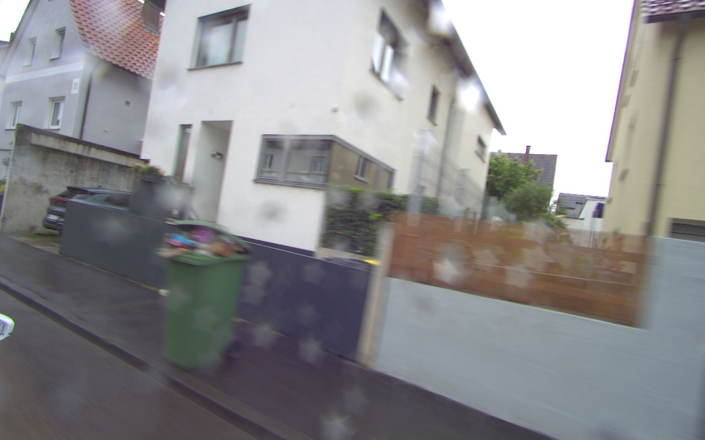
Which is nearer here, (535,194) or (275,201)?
(275,201)

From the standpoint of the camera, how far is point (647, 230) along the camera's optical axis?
6373mm

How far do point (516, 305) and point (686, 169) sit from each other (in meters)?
5.57

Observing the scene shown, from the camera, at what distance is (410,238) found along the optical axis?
12.0ft

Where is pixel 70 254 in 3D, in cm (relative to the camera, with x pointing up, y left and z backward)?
(-49, 581, -742)

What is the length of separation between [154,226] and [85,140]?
10.2 meters

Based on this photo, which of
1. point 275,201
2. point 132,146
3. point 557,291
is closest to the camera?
point 557,291

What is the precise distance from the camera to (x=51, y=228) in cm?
915

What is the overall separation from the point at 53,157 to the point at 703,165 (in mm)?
15115

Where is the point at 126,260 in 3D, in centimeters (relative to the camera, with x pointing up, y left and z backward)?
(-52, 402, -639)

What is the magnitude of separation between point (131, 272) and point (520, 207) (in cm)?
1498

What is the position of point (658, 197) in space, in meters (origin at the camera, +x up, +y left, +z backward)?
(0.53, -5.25, -6.24)

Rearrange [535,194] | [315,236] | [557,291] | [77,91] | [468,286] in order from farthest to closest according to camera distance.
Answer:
[535,194] > [77,91] > [315,236] > [468,286] > [557,291]

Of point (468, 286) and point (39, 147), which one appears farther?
point (39, 147)

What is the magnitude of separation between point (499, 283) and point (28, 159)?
12371mm

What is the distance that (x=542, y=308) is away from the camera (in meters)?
3.02

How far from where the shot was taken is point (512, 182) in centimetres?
2363

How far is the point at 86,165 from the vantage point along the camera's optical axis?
11.0 m

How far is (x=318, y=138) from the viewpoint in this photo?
689 cm

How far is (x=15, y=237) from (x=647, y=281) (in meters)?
13.0

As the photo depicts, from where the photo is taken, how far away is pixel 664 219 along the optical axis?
6.31 meters

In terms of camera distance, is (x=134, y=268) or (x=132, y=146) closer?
(x=134, y=268)

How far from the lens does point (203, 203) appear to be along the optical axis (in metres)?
9.18
